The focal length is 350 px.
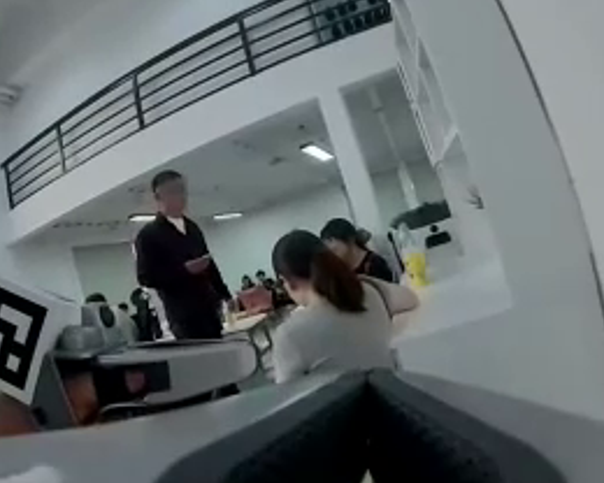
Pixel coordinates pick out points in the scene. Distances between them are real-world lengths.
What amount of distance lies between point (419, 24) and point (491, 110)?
0.324 meters

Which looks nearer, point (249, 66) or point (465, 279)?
point (465, 279)

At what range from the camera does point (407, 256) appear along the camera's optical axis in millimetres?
1468

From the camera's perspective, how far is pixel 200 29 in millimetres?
3764

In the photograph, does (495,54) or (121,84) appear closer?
(495,54)

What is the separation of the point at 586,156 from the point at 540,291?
1.264 feet

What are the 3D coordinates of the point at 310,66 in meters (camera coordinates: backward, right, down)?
(-3.210, 0.039, -1.729)

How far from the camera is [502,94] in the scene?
78.0cm

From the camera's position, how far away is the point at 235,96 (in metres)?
3.510

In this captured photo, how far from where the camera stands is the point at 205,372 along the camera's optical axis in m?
0.222

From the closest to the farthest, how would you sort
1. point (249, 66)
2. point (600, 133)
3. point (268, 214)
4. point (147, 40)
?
point (600, 133)
point (249, 66)
point (147, 40)
point (268, 214)

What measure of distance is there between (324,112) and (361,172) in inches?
27.46

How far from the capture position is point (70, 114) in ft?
14.514

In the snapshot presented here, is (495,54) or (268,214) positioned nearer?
(495,54)

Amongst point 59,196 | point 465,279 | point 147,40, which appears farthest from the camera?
point 59,196

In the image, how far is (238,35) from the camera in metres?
3.557

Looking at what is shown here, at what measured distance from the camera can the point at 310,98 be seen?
127.28 inches

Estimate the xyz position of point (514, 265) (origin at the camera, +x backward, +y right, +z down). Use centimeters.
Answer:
(-82.8, 56.2, 7.8)

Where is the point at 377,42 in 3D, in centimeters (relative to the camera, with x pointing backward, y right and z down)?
(-297.6, 68.1, -191.3)

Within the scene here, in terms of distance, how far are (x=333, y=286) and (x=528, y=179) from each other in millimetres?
605

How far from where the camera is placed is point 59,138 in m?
4.558

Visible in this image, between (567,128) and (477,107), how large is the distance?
24.5 centimetres

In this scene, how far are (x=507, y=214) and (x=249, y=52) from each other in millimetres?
3558
